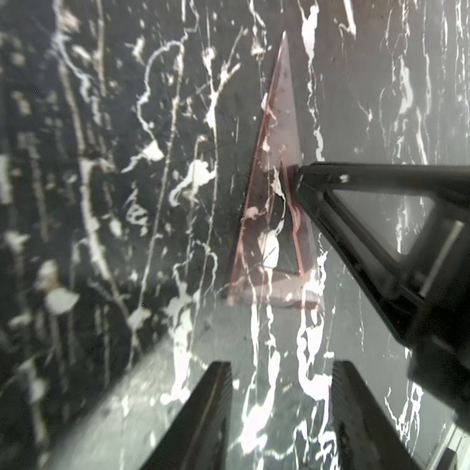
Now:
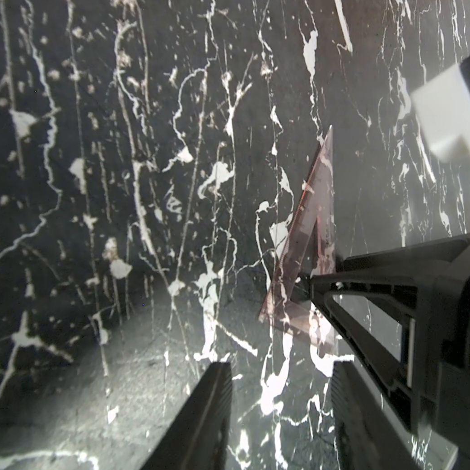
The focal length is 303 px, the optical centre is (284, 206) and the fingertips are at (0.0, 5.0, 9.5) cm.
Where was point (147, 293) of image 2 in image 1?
[99, 328]
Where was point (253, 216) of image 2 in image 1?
[237, 224]
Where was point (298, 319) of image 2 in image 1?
[285, 340]
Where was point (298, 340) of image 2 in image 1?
[285, 364]
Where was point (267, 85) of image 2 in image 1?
[258, 67]
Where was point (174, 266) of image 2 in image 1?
[136, 291]
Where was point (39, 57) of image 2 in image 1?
out of view
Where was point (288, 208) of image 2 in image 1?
[279, 214]
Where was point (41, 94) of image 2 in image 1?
out of view
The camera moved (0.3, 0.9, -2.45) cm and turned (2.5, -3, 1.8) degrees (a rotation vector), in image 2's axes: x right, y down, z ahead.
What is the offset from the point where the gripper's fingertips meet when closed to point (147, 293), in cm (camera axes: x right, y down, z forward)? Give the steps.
In image 1: (99, 328)
Lens distortion: small
Without the rotation = (99, 328) rotated by (-2.5, 3, -1.8) degrees = (121, 345)
Shift in y = 345 − 293 = 52 px
Pixels from centre = 345 − 206 = 139 px
Depth = (focal length × move down − pixels from centre × move ahead) ÷ shift = (303 × 0.9 − 139 × (-2.45)) ÷ 52 = (272.7 − (-340.55)) ÷ 52 = 613.25 ÷ 52 = 11.8 cm
Right of the camera ≈ -5.3 cm
Down from the camera ≈ 3.2 cm
Offset = (right, down, depth) − fingertips = (-5.3, 3.2, 11.8) − (0.0, 5.0, 9.5) = (-5.3, -1.8, 2.3) cm
Between the fingers? no
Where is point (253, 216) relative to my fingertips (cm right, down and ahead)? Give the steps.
In image 1: (237, 224)
Lens distortion: small
Without the rotation = (237, 224) rotated by (-2.5, 3, -1.8) degrees = (254, 238)
Shift in y = 238 − 216 = 22 px
Pixels from centre = 238 − 206 = 32 px
Depth = (focal length × move down − pixels from centre × move ahead) ÷ shift = (303 × 0.9 − 32 × (-2.45)) ÷ 22 = (272.7 − (-78.4)) ÷ 22 = 351.1 ÷ 22 = 16.0 cm
Right of the camera = (x − centre x) × depth ÷ focal length = (253 − 284) × 16.0 ÷ 303 = -1.6 cm
Down from the camera = (y − centre y) × depth ÷ focal length = (216 − 206) × 16.0 ÷ 303 = 0.5 cm
Offset = (right, down, depth) − fingertips = (-1.6, 0.5, 16.0) − (0.0, 5.0, 9.5) = (-1.6, -4.5, 6.5) cm
Between the fingers? no
